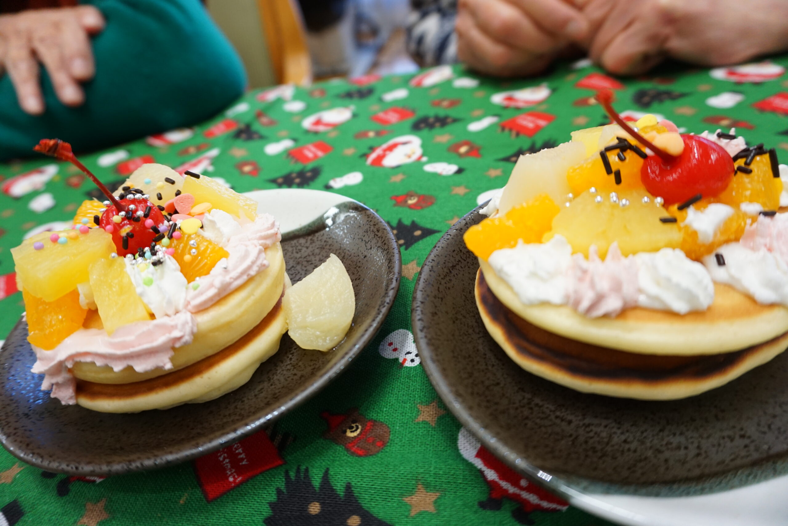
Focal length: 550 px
How far away does the pancake located at [210, 325] sit from the point where this was shot?
Answer: Roughly 6.5 inches.
What distance separates the golden brown pancake located at [193, 374] from the pancake located at [210, 325]?
Answer: Roughly 0.7 inches.
distance camera the pineapple chunk located at [615, 225]
Answer: Roughly 5.8 inches.
